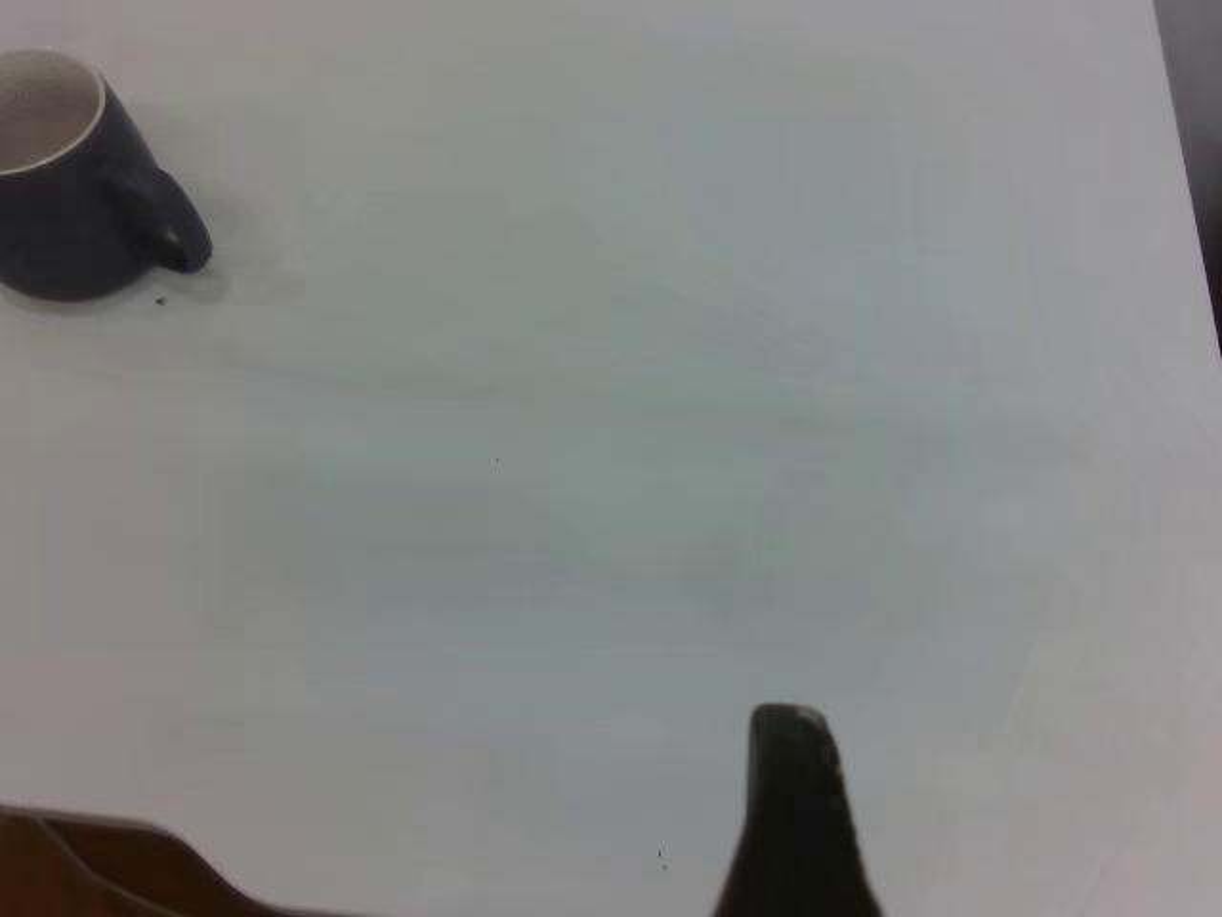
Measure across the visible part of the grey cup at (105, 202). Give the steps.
True size ≈ 10.1 cm
Opposite edges: (105, 81), (105, 295)
Apparent size = 295 − 81 = 214 px
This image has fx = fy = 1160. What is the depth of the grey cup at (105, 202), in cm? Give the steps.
Distance from the camera = focal length × true size ÷ apparent size = 1160 × 10.1 ÷ 214 = 54.7 cm
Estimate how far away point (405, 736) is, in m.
0.468
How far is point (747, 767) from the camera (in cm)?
46.3
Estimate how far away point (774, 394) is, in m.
0.546
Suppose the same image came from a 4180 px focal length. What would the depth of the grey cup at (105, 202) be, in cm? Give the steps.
Distance from the camera = focal length × true size ÷ apparent size = 4180 × 10.1 ÷ 214 = 197.3 cm
